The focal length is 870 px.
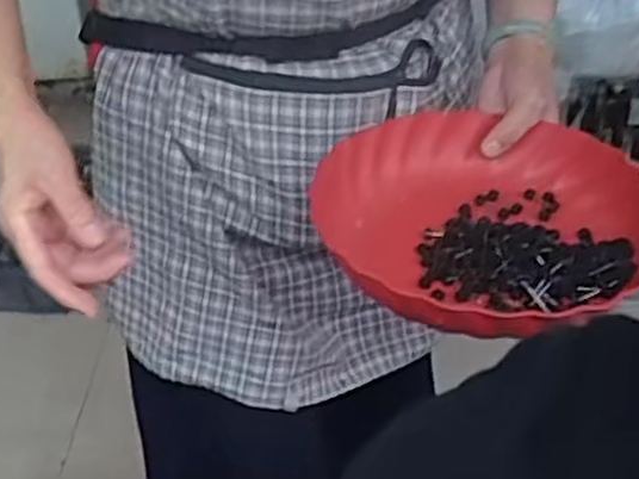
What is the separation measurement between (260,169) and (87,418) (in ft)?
3.762

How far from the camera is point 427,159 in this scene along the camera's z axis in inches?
28.25

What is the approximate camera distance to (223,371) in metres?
0.821

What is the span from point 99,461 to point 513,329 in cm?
132.6

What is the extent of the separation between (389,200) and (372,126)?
0.242 feet

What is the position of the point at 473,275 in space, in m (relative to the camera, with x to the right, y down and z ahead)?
(0.110, 0.026, 0.624)

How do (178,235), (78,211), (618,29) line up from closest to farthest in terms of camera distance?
(78,211)
(178,235)
(618,29)

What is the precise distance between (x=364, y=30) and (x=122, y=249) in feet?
0.912

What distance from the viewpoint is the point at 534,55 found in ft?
2.545

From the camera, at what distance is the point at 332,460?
1.118m

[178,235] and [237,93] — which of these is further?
[178,235]

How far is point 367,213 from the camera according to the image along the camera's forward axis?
2.208ft

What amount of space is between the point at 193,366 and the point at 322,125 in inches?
10.70

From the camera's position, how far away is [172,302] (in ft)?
2.655

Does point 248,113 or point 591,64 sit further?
point 591,64

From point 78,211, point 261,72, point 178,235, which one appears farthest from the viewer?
point 178,235

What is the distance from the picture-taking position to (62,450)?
1.665 meters

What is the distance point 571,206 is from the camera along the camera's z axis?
2.269ft

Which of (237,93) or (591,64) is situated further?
(591,64)

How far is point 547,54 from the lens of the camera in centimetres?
76.9

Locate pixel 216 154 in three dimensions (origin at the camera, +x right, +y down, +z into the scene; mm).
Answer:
(-87, -72, 728)

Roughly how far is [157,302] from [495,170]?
1.092 feet

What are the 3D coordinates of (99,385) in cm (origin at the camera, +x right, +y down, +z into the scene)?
(-44.6, 29.6, 174.6)
